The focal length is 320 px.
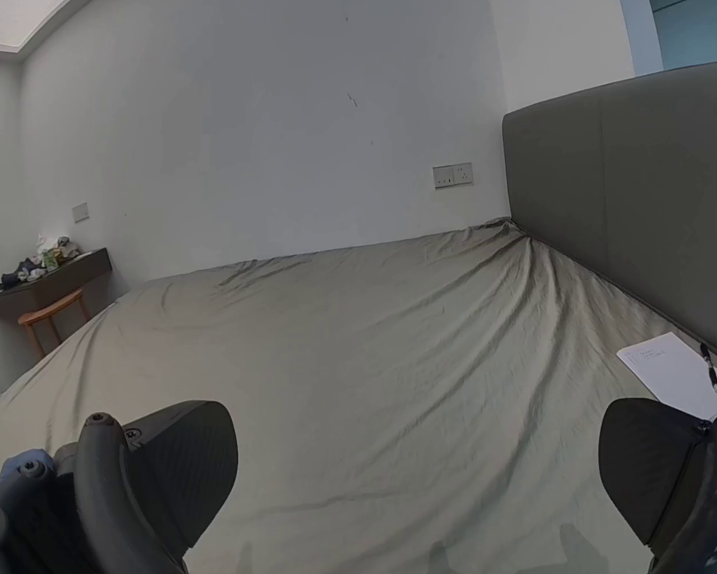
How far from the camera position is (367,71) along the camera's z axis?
3.900 ft

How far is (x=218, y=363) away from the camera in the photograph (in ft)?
2.463

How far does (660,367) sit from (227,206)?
65.56 inches

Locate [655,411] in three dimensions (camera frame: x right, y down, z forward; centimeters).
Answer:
(7.4, 3.7, 5.6)

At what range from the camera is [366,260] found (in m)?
1.260

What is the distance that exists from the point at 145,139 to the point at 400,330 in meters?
1.623

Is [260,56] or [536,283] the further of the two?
[260,56]

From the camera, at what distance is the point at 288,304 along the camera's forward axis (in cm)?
100.5

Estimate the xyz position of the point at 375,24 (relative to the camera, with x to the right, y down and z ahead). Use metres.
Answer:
(0.020, -1.132, 1.099)

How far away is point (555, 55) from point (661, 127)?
565mm

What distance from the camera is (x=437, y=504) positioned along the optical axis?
33.8 centimetres

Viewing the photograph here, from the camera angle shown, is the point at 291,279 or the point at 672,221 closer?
the point at 672,221

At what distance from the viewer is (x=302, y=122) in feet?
4.259

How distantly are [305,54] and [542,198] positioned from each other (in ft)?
3.841

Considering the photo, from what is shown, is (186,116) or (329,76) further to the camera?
(186,116)

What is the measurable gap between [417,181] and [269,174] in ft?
2.223

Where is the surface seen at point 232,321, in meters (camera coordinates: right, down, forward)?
(-0.388, 0.110, 0.962)

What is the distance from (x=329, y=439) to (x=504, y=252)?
2.819ft

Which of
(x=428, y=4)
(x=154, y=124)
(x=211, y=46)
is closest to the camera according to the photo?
(x=428, y=4)

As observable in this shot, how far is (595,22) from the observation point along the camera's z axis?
46.2 centimetres

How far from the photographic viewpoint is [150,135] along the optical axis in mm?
1361

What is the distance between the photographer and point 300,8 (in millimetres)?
1091

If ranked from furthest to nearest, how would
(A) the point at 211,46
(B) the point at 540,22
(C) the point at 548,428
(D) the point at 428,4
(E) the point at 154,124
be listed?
(E) the point at 154,124 → (A) the point at 211,46 → (D) the point at 428,4 → (B) the point at 540,22 → (C) the point at 548,428
